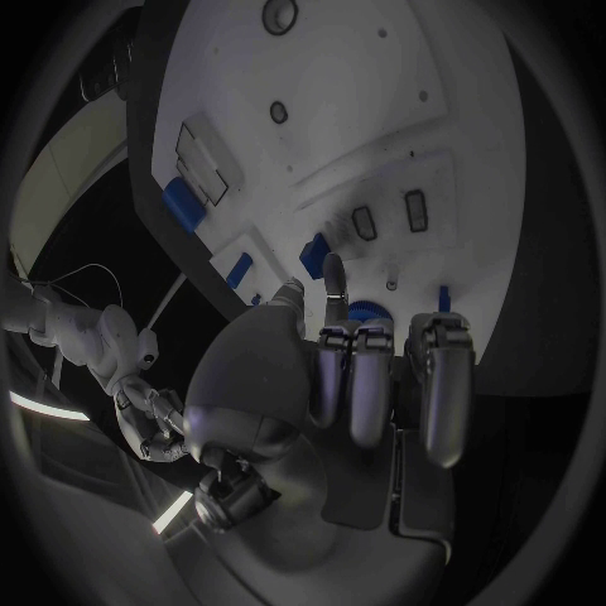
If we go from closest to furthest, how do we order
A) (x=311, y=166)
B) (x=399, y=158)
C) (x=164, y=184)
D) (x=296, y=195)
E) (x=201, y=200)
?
(x=399, y=158) → (x=311, y=166) → (x=296, y=195) → (x=201, y=200) → (x=164, y=184)

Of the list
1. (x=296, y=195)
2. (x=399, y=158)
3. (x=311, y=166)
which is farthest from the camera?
(x=296, y=195)

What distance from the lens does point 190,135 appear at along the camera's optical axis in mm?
100

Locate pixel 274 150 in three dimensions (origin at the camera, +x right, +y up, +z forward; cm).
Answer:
(-2.2, 8.8, 10.4)

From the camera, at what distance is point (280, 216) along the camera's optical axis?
157 mm

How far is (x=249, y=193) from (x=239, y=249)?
6.7 centimetres

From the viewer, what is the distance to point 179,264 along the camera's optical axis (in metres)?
0.47

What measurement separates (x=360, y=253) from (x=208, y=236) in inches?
9.22

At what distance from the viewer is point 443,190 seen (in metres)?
0.07

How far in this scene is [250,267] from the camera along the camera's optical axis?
0.726ft

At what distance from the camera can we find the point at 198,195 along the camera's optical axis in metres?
0.16

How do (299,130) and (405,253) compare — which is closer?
(299,130)

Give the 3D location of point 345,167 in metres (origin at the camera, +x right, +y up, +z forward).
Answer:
(0.027, 0.074, 0.101)

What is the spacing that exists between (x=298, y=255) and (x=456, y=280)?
15.4 centimetres

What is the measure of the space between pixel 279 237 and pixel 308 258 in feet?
0.21

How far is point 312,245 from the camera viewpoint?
0.13 meters

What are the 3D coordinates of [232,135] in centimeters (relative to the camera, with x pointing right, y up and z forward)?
(-6.2, 11.5, 11.3)

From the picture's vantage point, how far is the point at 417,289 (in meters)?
0.14

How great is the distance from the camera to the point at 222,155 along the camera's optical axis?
12.1 cm

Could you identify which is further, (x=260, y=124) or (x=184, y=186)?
(x=184, y=186)

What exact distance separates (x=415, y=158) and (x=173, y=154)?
0.26m

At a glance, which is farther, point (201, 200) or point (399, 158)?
point (201, 200)

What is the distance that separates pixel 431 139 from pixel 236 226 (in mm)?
205
